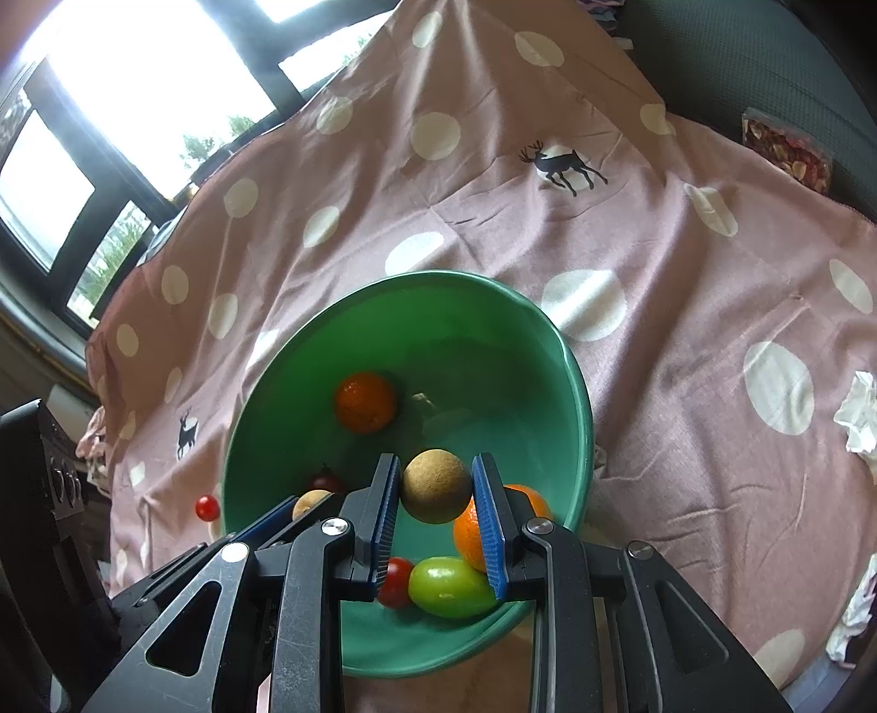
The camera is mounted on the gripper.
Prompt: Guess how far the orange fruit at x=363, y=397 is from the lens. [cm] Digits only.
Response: 21.5

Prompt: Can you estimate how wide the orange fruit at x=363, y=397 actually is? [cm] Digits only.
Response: 4.2

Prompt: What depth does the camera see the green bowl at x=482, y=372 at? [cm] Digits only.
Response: 21.3

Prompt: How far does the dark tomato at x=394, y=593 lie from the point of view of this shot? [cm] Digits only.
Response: 15.4

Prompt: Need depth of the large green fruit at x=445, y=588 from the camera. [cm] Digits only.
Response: 14.0

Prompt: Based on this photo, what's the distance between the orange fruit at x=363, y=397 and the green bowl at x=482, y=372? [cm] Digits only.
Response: 7.8

